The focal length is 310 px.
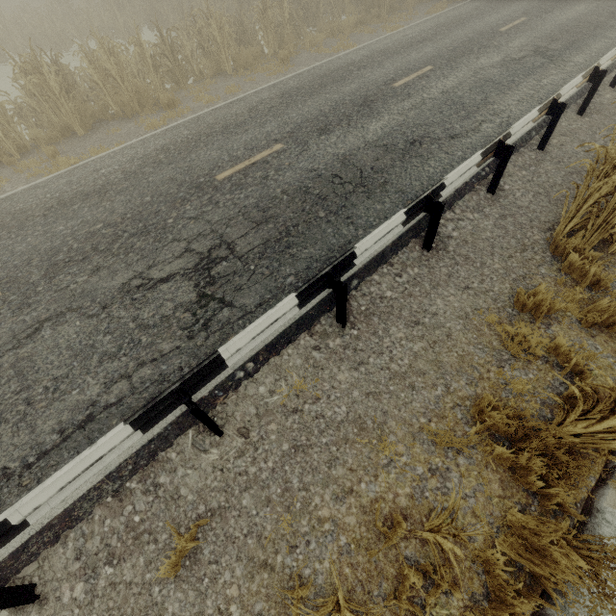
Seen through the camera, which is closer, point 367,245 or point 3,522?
point 3,522

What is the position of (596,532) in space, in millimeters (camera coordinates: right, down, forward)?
(2839, 2213, 3033)

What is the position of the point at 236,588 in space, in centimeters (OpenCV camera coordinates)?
(-63, 247, 271)

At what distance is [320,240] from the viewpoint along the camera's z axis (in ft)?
16.5

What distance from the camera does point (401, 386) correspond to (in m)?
3.68

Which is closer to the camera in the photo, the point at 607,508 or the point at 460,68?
the point at 607,508

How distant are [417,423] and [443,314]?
5.23 ft

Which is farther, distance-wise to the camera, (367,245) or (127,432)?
(367,245)

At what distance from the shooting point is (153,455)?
338cm

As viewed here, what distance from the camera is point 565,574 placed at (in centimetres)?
241

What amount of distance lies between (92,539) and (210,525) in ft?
3.75

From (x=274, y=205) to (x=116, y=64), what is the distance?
7663mm

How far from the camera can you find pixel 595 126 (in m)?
6.84

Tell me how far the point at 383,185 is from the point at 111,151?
6.90 meters

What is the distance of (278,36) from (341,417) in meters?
15.3

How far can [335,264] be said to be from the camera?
3.64 m

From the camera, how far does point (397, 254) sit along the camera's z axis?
4941mm

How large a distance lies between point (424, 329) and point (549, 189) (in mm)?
4096

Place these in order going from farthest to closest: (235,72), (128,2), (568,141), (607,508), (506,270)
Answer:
(128,2), (235,72), (568,141), (506,270), (607,508)

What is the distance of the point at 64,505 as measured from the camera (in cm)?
308

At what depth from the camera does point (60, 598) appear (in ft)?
9.08

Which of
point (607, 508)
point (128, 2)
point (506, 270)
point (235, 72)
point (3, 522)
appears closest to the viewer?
point (3, 522)

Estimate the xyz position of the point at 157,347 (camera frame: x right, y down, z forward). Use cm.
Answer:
(-198, 52, 404)
